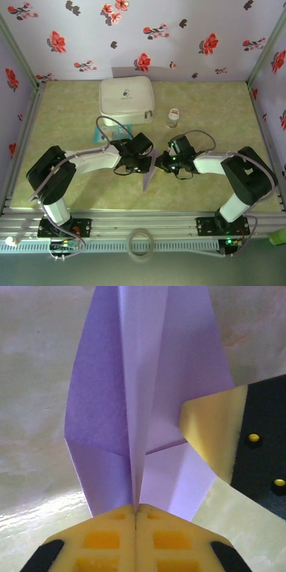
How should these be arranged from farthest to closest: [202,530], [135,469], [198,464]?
[198,464] > [135,469] > [202,530]

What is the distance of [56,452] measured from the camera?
10.7 centimetres

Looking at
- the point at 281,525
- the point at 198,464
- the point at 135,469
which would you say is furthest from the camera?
the point at 281,525

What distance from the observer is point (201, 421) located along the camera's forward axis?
0.316 ft

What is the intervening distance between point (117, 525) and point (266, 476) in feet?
0.17

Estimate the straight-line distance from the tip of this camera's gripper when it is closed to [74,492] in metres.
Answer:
0.04

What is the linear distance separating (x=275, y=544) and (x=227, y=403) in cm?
15.6

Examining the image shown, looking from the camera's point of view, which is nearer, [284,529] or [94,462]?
[94,462]

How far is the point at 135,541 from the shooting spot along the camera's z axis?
6.4 centimetres

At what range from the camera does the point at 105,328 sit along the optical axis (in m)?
0.09

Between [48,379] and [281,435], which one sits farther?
[48,379]

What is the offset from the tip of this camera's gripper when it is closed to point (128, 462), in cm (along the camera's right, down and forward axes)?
(-0.3, -1.5, 0.7)

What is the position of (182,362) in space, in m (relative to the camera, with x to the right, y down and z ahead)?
(0.017, -0.030, 0.106)

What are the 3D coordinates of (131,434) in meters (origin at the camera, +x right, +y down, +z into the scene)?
(-0.005, 0.002, 0.096)

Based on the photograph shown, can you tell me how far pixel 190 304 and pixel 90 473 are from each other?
8.6 centimetres

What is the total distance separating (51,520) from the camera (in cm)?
11.3

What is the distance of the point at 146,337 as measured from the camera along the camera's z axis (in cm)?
9.5

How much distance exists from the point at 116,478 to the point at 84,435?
2.4 centimetres

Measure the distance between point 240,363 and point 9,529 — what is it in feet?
0.48

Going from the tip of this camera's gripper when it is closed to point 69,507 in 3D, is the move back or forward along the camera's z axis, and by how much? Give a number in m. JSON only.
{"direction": "forward", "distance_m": 0.020}

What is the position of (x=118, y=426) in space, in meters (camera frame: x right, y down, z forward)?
(-0.010, -0.001, 0.098)

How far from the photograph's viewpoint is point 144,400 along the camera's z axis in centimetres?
9.7

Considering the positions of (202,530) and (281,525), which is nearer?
(202,530)

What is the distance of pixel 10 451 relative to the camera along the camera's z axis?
100mm

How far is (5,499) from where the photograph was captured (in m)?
0.10

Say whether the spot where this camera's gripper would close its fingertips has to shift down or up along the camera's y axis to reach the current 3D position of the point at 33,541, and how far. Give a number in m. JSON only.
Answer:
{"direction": "down", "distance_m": 0.026}

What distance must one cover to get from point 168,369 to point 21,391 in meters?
0.06
